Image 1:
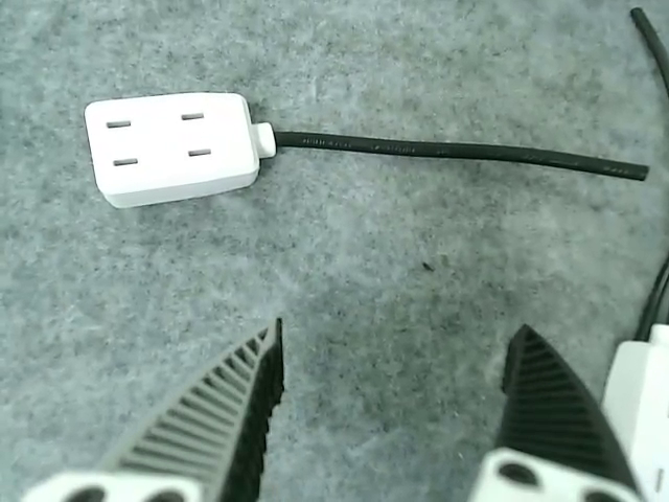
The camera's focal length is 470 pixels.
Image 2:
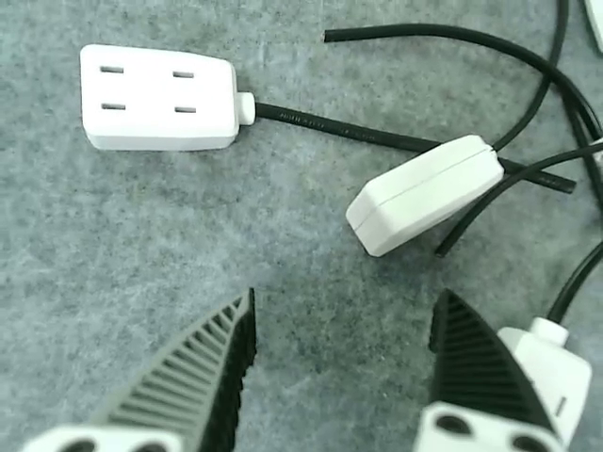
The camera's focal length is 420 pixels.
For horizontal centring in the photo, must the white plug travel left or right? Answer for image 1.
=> right
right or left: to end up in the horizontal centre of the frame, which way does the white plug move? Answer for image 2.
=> right
